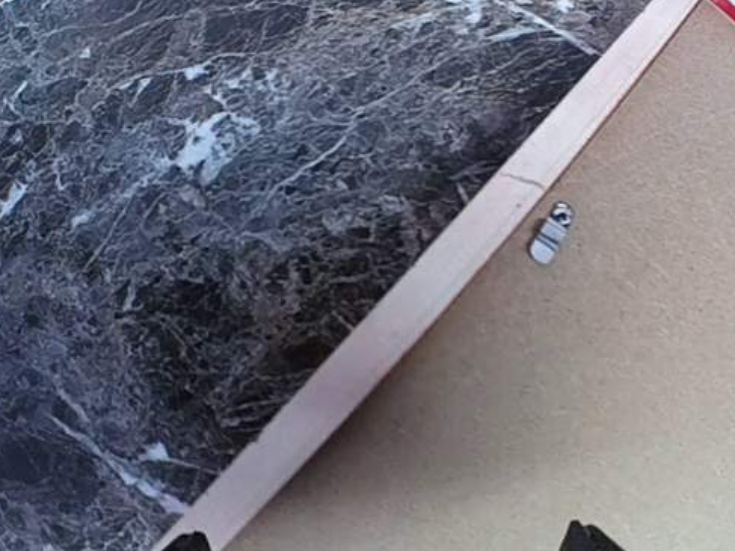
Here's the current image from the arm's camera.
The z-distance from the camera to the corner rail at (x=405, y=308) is 0.153 meters.
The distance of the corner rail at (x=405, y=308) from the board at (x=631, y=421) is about 0.083 meters.
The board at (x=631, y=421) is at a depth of 0.148 meters.
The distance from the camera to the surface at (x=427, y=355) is 0.158 meters.
